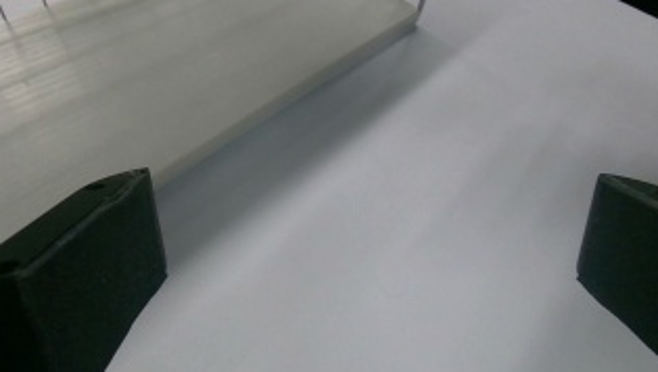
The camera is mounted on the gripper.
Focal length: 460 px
Measured from the camera, the spot at column 65, row 36 is 27.8 centimeters away.
The distance between the lens and the spot at column 216, row 151 is 25.8 centimeters.
The spot at column 494, row 312 lies at roughly 22.3 centimeters from the camera.
The scene depth at the spot at column 90, row 95 is 25.2 centimeters.
Taking depth into account, the spot at column 65, row 36 and the spot at column 216, row 151 are 11.9 centimeters apart.
Going straight from the spot at column 326, row 105 to the spot at column 124, row 93 covers 12.1 centimeters.
